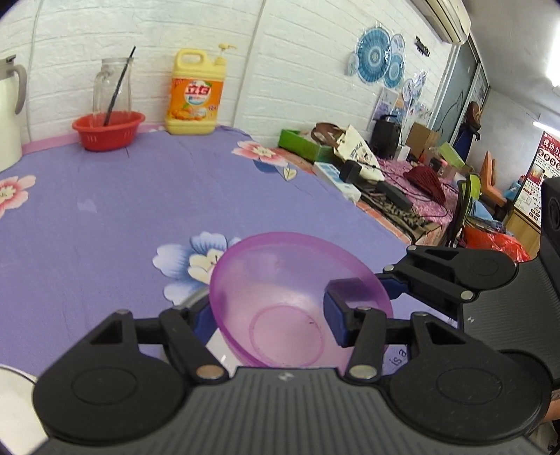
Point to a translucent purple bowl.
[280, 280]

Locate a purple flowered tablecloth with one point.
[105, 210]

